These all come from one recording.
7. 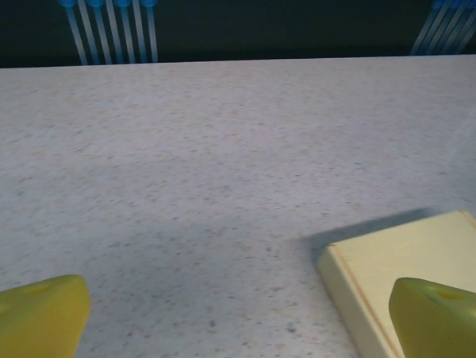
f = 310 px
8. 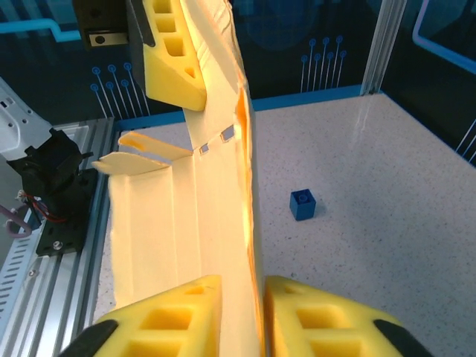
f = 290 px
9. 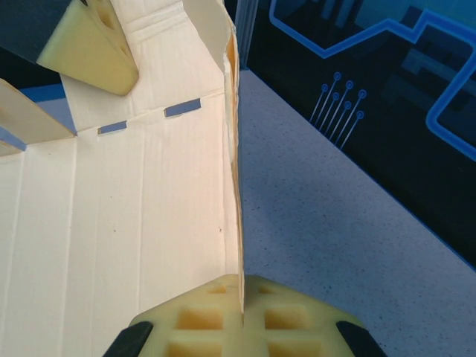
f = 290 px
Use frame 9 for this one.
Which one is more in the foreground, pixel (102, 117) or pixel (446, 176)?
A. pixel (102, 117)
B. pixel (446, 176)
A

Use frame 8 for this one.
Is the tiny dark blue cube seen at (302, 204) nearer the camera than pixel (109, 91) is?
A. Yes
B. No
A

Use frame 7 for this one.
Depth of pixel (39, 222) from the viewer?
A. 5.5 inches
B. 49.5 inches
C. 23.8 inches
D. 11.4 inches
D

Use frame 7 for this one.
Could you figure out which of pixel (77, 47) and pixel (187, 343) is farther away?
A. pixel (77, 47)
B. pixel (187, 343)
A

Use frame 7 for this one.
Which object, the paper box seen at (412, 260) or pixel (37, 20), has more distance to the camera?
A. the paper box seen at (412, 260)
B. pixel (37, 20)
B

